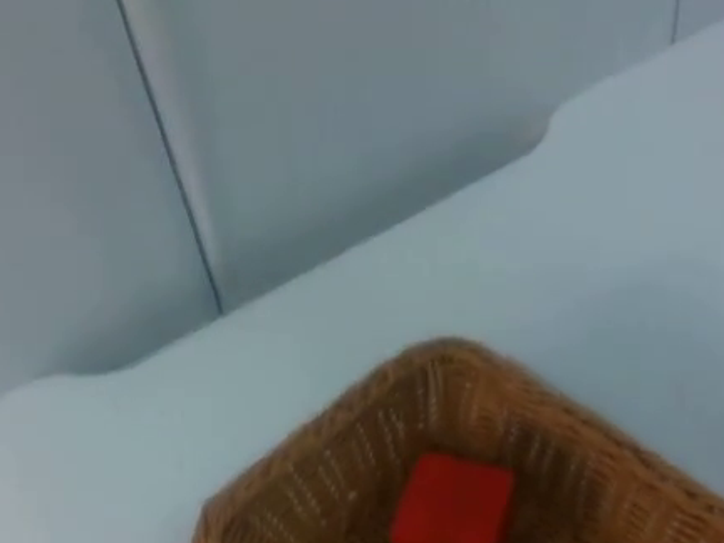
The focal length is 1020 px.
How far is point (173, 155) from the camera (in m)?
0.612
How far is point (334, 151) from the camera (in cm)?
67.8
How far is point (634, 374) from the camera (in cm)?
59.9
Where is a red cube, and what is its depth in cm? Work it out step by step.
Pixel: (451, 523)
Opposite edges: (396, 511), (504, 538)
Apparent span = √((504 - 396)² + (538 - 511)²) = 111 px
Physical span ≈ 5.1 cm
Distance = focal length · physical span / apparent span = 1020 · 5.1 / 111 = 46.9 cm
